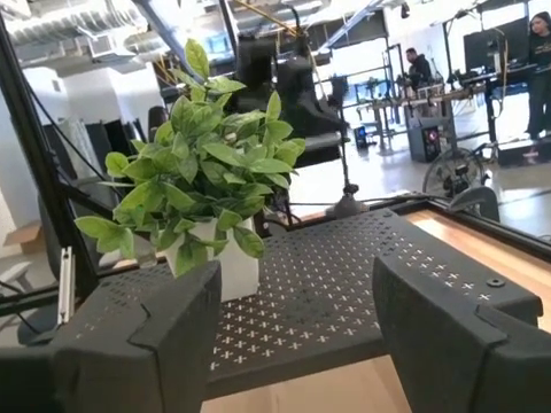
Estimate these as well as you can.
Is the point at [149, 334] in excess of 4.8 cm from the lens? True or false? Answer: True
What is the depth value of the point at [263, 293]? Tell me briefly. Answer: The z-distance from the camera to the point at [263, 293] is 28.9 cm.
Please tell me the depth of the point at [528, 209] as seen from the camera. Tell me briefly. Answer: The point at [528, 209] has a depth from the camera of 276.8 cm.
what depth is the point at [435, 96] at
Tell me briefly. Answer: The distance between the lens and the point at [435, 96] is 459.9 cm.
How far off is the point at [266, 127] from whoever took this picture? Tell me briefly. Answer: The point at [266, 127] is at a depth of 26.5 cm.
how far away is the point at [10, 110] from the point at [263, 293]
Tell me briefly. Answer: The straight-line distance between the point at [263, 293] and the point at [10, 110] is 66.3 cm.
